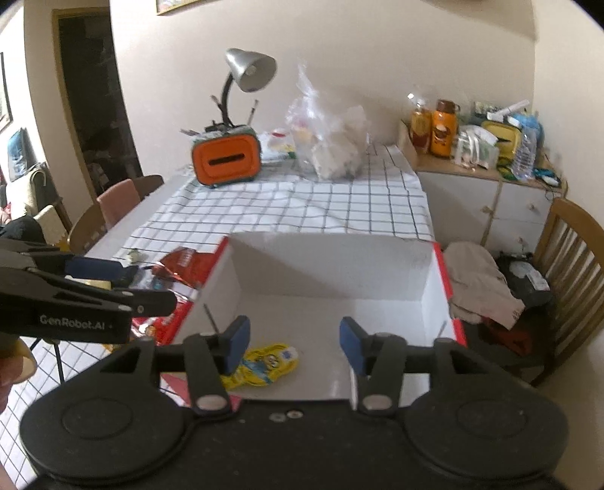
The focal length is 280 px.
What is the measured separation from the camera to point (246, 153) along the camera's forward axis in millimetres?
722

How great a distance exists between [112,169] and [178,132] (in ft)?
8.303

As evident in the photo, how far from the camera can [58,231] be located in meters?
1.469

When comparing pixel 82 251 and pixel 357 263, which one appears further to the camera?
pixel 82 251

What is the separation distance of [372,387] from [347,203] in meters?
0.595

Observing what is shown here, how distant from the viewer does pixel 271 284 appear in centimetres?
40.3

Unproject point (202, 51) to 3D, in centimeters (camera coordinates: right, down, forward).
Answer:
(-39.2, -85.0, 87.8)

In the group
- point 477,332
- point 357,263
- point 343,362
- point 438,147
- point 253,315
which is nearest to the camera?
point 343,362

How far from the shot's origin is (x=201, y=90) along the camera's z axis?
0.990 meters

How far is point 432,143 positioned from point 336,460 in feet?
3.101

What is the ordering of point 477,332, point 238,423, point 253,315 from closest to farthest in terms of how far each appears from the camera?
point 238,423, point 253,315, point 477,332

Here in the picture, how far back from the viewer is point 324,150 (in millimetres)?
675

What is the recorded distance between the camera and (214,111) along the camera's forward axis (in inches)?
41.11

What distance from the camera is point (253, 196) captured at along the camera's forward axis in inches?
27.61

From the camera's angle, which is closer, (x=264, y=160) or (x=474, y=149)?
(x=474, y=149)

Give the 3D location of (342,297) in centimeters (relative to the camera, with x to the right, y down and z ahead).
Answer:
(6.5, 5.9, 40.2)

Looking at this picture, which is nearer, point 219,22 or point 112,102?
point 219,22

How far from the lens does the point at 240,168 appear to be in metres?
0.743

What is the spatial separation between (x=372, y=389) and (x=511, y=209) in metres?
0.966

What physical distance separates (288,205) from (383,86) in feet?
2.145

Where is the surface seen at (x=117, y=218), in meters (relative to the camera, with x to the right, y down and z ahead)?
(-0.622, -0.132, 0.822)

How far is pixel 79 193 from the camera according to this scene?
5.655 feet

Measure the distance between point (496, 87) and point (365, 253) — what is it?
1024 mm
